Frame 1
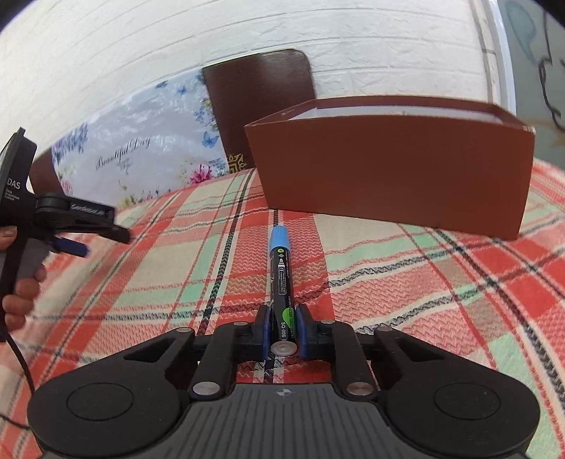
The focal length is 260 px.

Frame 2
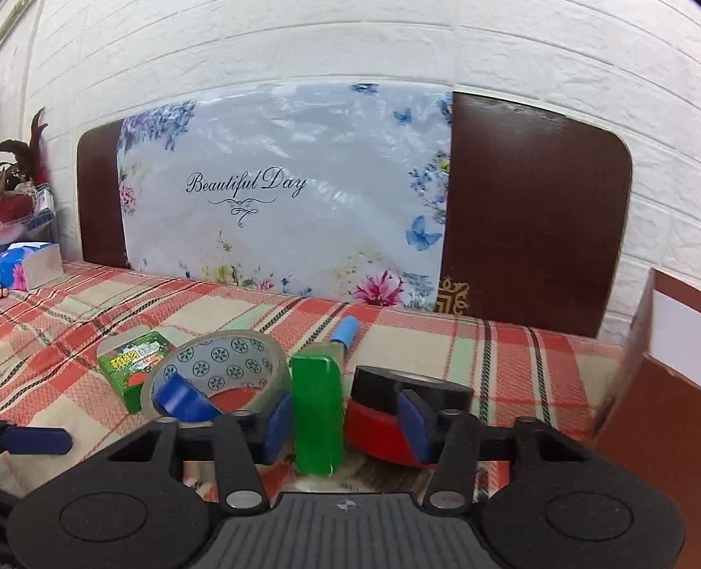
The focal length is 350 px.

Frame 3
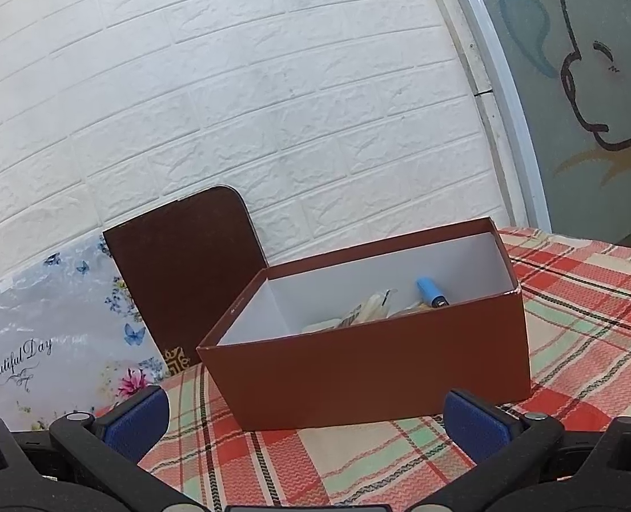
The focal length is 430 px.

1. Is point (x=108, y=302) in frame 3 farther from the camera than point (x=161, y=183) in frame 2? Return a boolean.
true
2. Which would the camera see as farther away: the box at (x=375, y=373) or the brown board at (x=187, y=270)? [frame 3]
brown board
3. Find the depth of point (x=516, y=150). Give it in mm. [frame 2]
298
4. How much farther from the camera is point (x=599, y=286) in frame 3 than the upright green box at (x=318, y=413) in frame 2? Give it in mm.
248
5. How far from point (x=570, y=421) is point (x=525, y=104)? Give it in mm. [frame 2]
293
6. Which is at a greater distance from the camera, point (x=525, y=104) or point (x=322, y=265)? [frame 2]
point (x=322, y=265)
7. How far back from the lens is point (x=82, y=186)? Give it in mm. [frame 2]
474
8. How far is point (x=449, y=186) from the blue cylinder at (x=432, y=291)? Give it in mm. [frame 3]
345
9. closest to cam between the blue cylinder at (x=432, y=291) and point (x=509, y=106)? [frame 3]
blue cylinder at (x=432, y=291)
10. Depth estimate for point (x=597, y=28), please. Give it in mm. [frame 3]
778
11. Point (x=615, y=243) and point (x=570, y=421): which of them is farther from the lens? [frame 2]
point (x=615, y=243)
